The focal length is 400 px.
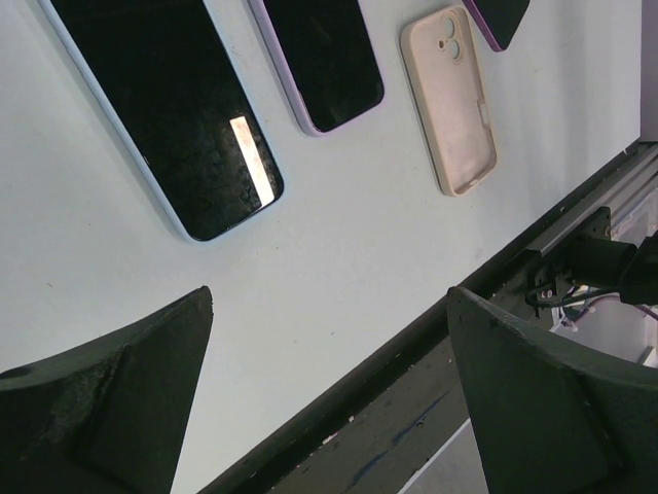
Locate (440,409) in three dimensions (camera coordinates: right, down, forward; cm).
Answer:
(11.3, 16.6, 41.9)

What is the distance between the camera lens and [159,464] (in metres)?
0.105

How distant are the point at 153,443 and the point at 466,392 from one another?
0.093 metres

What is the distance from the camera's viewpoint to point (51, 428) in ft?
0.215

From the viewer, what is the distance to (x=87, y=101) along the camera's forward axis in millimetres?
202

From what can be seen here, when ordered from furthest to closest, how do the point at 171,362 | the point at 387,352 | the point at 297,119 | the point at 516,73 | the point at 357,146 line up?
the point at 516,73
the point at 387,352
the point at 357,146
the point at 297,119
the point at 171,362

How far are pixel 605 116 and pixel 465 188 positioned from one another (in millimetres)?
299

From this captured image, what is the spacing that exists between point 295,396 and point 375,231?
0.146m

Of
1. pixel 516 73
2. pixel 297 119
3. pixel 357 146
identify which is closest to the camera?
pixel 297 119

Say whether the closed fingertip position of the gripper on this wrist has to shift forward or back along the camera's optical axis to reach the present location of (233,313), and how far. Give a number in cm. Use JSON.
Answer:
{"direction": "forward", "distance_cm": 12.0}

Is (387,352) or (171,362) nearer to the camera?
(171,362)

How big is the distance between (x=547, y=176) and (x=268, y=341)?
38.1cm

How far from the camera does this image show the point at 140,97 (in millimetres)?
207

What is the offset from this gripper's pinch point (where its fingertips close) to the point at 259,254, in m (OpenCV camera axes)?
(-0.048, -0.015, 0.124)

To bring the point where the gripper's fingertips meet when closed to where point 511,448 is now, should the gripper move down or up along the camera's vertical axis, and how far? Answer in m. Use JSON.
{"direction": "down", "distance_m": 0.030}

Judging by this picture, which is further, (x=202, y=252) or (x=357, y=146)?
(x=357, y=146)

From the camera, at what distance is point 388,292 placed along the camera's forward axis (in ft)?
1.151

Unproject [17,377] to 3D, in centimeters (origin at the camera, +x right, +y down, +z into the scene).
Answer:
(-5.8, 2.3, 7.3)

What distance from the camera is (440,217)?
374mm

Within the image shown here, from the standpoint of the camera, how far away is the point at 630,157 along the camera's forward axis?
24.69 inches

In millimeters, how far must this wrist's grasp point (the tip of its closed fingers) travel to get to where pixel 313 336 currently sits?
170

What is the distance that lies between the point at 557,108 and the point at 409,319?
1.003 ft

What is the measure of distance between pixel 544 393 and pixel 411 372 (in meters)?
0.318

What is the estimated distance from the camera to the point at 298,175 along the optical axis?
0.917 feet

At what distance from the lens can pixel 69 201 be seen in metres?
0.205

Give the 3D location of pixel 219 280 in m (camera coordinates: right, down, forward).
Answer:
(-0.073, 0.020, 0.259)

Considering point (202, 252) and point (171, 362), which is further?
point (202, 252)
